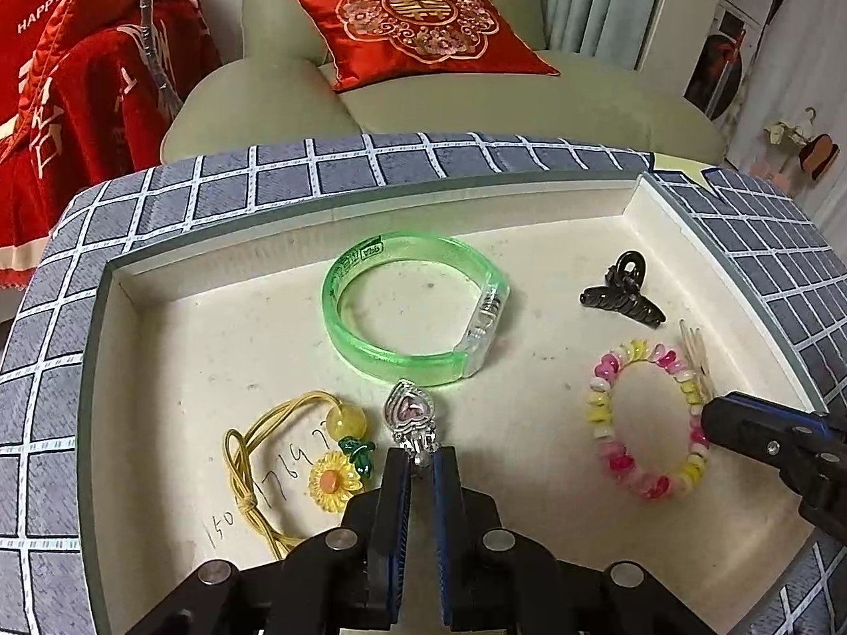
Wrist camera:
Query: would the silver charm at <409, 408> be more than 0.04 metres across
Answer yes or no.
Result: no
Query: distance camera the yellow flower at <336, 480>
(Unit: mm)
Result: 120 millimetres
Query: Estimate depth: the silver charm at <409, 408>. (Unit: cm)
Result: 14.1 centimetres
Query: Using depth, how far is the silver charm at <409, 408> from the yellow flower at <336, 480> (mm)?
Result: 36 millimetres
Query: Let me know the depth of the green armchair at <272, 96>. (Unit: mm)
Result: 435 millimetres
